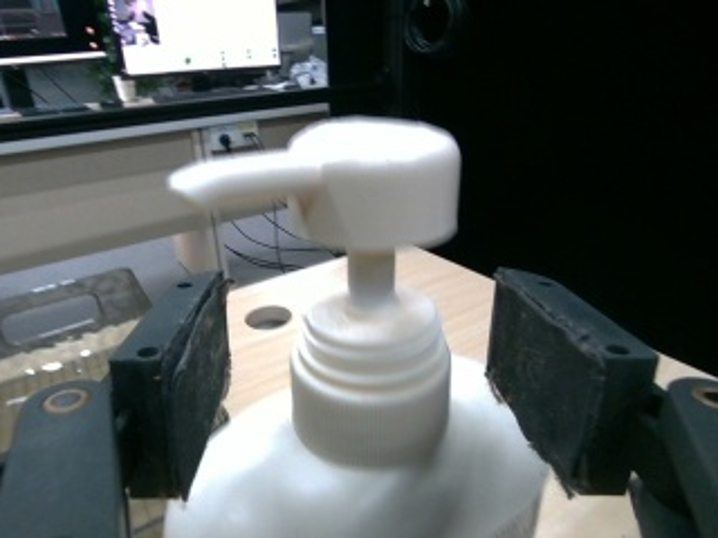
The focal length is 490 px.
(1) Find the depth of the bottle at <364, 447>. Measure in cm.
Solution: About 10.0cm.
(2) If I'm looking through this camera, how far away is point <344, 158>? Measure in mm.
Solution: About 78mm.
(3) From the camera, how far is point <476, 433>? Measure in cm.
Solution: About 10.5cm.
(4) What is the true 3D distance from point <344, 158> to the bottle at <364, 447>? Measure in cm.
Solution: About 5.8cm.
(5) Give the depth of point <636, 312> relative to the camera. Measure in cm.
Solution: About 112.1cm.
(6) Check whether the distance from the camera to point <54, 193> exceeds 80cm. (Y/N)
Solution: Y.
